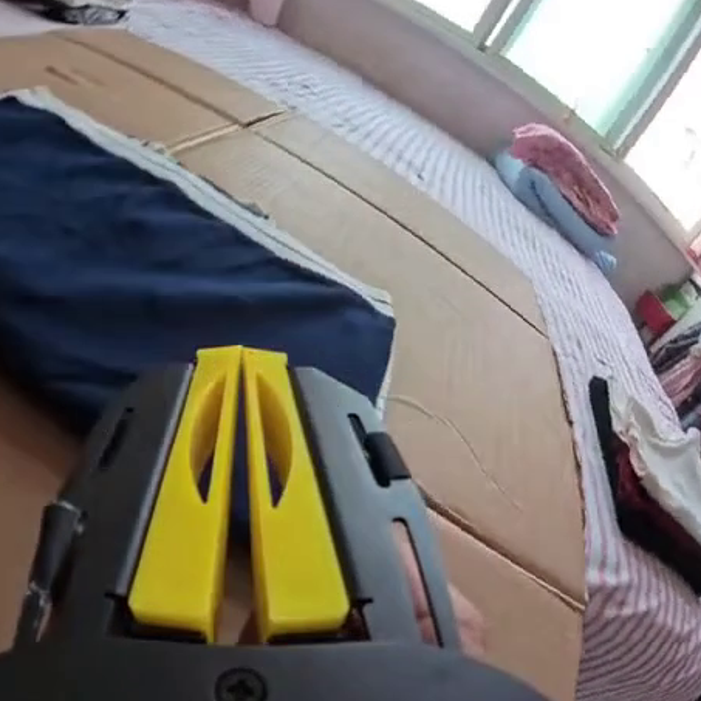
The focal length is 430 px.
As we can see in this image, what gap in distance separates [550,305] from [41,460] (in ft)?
4.427

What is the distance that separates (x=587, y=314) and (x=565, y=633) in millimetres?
1322

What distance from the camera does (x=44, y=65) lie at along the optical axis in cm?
65.1

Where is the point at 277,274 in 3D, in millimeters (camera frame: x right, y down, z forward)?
(-87, -94, 524)

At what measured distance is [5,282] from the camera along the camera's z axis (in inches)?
11.13

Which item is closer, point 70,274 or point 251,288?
point 70,274

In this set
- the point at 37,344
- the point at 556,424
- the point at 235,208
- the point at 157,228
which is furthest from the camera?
the point at 556,424

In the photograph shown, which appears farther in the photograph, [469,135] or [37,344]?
[469,135]

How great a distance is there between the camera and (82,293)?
1.094 feet

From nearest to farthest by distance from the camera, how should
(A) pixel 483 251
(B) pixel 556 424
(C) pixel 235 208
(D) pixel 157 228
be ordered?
1. (D) pixel 157 228
2. (C) pixel 235 208
3. (B) pixel 556 424
4. (A) pixel 483 251

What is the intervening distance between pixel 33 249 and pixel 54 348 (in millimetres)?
120

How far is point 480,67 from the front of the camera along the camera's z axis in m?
2.606

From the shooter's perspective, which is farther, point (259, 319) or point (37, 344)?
point (259, 319)

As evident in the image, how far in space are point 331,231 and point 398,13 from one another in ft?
8.994

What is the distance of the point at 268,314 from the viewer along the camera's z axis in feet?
1.544

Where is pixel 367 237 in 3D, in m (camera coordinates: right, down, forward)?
(0.037, -0.213, 0.817)

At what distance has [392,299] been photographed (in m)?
0.709

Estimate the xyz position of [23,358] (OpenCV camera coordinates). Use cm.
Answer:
(-24.6, 0.6, 26.7)

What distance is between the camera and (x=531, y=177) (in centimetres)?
231.6

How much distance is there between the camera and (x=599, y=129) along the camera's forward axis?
9.255ft

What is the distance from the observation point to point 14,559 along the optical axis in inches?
8.36

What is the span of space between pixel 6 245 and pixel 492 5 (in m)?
3.530

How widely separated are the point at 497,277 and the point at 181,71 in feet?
3.259
